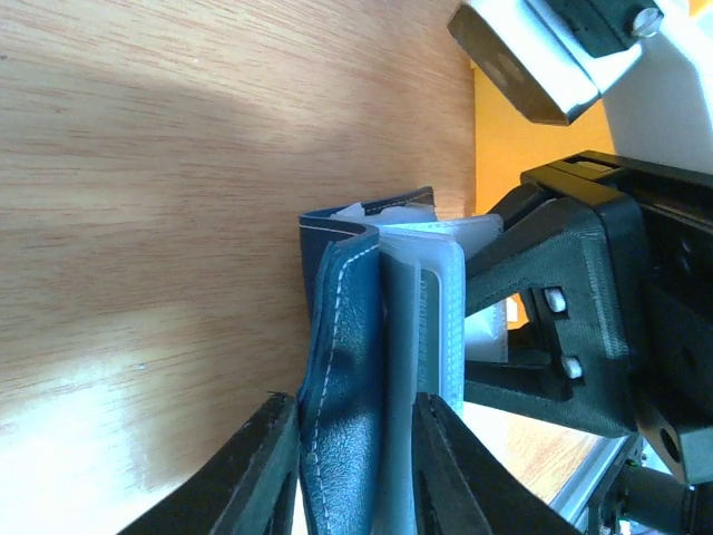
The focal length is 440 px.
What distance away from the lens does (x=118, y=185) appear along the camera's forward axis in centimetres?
11.4

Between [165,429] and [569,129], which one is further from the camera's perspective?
[569,129]

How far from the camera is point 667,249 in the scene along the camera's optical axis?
0.101m

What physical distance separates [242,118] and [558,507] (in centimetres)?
42.2

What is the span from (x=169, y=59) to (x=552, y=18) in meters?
0.099

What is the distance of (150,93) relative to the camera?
11.8 cm

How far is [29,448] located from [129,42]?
10.5 centimetres

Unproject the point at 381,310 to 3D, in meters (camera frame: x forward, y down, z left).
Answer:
(0.101, 0.011, -0.007)

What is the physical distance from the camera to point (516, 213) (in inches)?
5.23

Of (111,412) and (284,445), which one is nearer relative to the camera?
(284,445)

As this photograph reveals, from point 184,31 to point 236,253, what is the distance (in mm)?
66

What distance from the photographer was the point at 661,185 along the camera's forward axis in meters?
0.108

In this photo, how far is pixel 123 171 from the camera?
0.114 m

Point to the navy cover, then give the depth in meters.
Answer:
(347, 369), 0.091 meters

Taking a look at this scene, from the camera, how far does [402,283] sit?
0.096 metres

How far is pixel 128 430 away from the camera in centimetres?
12.0

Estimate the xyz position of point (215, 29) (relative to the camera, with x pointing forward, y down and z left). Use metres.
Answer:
(0.130, -0.071, 0.041)

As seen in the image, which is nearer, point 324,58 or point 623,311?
point 623,311
